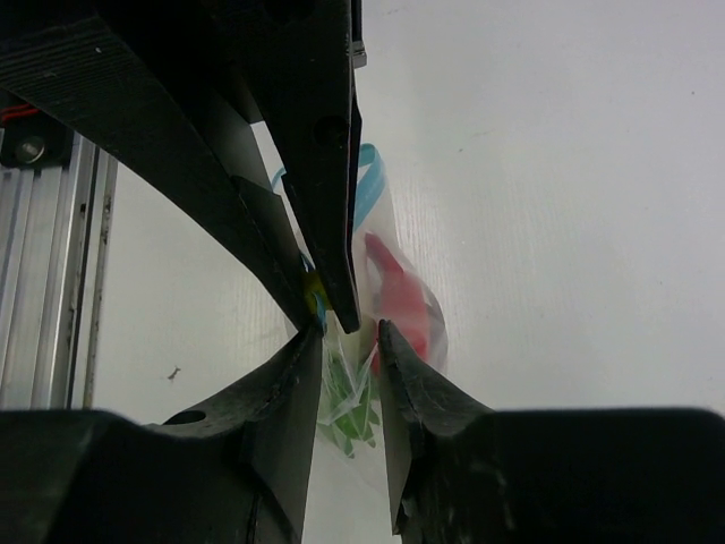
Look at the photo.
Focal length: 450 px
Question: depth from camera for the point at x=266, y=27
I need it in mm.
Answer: That's 75 mm.

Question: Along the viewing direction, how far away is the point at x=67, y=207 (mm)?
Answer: Estimated at 435 mm.

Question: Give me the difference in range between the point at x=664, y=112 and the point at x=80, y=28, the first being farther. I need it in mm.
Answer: The point at x=664, y=112 is farther by 343 mm.

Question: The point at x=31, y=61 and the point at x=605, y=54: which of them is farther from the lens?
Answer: I think the point at x=605, y=54.

